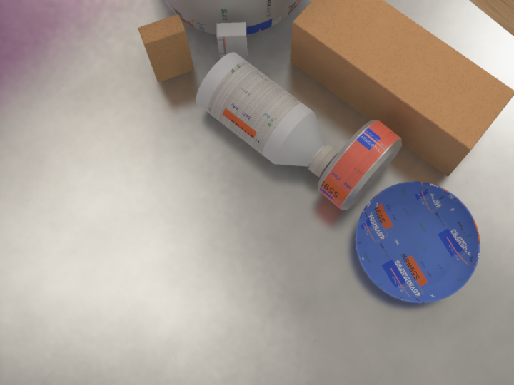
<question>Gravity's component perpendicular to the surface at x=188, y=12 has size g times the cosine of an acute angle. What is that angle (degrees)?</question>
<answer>86°.</answer>
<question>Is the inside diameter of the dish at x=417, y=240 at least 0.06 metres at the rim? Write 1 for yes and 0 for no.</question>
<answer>1</answer>
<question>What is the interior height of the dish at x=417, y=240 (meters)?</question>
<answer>0.02 metres.</answer>
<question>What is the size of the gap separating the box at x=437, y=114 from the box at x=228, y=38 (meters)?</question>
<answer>0.04 metres.</answer>
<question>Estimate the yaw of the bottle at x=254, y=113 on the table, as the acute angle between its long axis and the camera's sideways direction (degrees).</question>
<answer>40°.</answer>
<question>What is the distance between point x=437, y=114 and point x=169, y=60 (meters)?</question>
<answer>0.26 metres.</answer>
